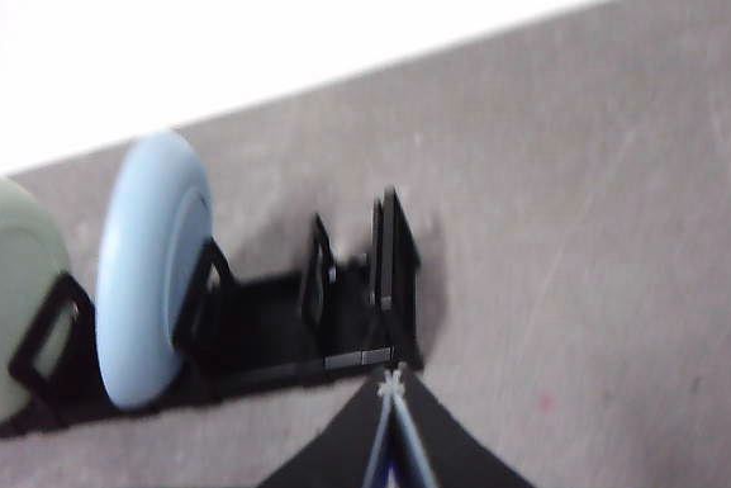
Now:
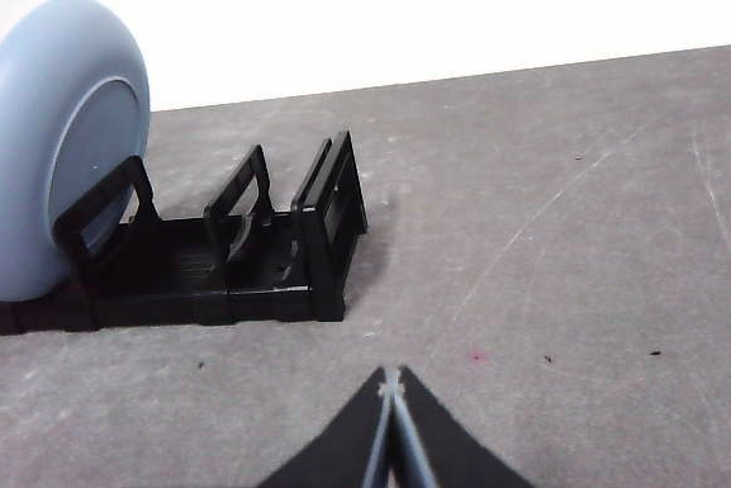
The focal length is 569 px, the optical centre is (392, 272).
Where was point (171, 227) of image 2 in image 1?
[251, 290]
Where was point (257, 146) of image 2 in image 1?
[314, 217]
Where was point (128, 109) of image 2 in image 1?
[197, 212]
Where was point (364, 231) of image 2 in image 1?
[419, 266]
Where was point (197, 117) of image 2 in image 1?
[221, 128]
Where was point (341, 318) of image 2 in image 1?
[421, 369]
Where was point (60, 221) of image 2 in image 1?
[176, 331]
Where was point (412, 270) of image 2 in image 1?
[471, 307]
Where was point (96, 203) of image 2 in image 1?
[194, 302]
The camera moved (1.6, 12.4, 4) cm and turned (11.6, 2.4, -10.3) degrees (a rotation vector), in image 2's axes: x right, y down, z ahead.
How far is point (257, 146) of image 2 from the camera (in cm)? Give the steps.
In image 1: (314, 217)
Lens distortion: small
Without the rotation = (314, 217) rotated by (-11.6, -2.4, 10.3) degrees = (291, 317)
Shift in y = 317 - 146 = 171 px
Pixels from centre = 317 - 272 = 45 px
Depth = (focal length * move down - pixels from centre * move ahead) / shift = (569 * 12.4 - 45 * 4) / 171 = (7055.6 - 180) / 171 = 6875.6 / 171 = 40.2 cm
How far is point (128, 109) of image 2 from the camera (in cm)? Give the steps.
In image 1: (197, 212)
Lens distortion: small
Without the rotation = (197, 212) rotated by (-11.6, -2.4, 10.3) degrees = (175, 291)
Shift in y = 291 - 109 = 182 px
Pixels from centre = 291 - 272 = 19 px
Depth = (focal length * move down - pixels from centre * move ahead) / shift = (569 * 12.4 - 19 * 4) / 182 = (7055.6 - 76) / 182 = 6979.6 / 182 = 38.3 cm
